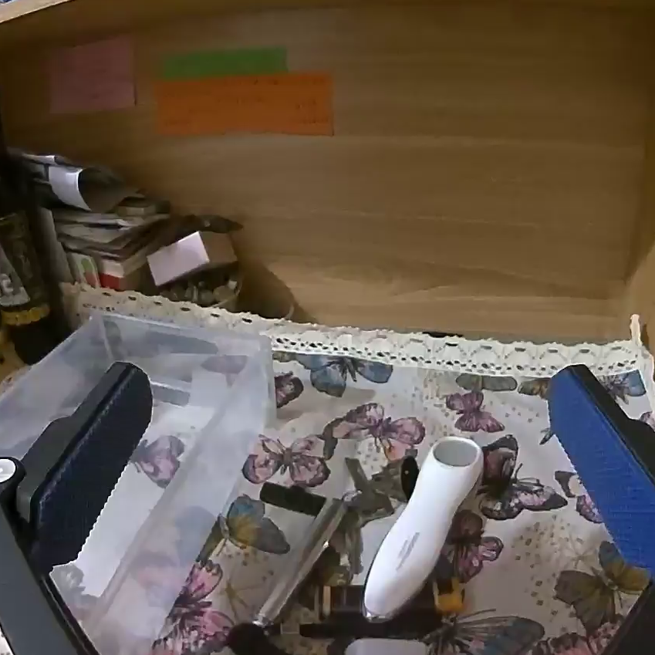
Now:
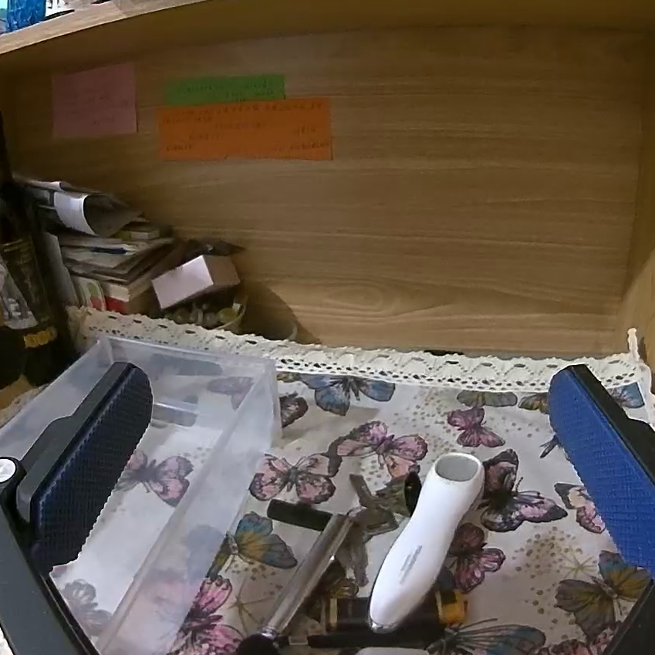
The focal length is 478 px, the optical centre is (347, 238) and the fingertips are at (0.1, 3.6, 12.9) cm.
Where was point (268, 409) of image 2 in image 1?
[263, 389]
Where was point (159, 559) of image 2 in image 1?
[148, 541]
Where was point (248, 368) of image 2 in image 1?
[243, 347]
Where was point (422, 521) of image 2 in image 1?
[419, 508]
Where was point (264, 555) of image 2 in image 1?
[256, 540]
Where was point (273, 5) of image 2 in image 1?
out of view
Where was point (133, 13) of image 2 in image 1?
out of view
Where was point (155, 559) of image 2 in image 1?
[144, 541]
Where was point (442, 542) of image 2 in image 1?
[440, 530]
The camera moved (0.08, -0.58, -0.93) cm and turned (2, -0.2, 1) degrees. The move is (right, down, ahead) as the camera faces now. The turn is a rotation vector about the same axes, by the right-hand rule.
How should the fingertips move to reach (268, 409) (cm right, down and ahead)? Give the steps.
Match in image 1: (263, 389)
Lens distortion: small
Without the rotation = (263, 389) rotated by (-2, 0.2, -1) degrees = (267, 409)
Parallax in x = 267 - 268 = -1 px, too small to triangulate
Depth ~ 34.3 cm
Right of the camera ~ -6.0 cm
Down from the camera ~ 12.9 cm
Offset = (right, down, depth) - fingertips = (-6.0, 12.9, 34.3) - (0.1, 3.6, 12.9) = (-6.1, 9.3, 21.4) cm
Between the fingers? no
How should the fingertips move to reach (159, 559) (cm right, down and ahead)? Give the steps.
Match in image 1: (148, 541)
Lens distortion: too large to triangulate
Depth ~ 17.8 cm
Right of the camera ~ -9.1 cm
Down from the camera ~ 15.4 cm
Offset = (right, down, depth) - fingertips = (-9.1, 15.4, 17.8) - (0.1, 3.6, 12.9) = (-9.2, 11.8, 4.9) cm
Between the fingers? no
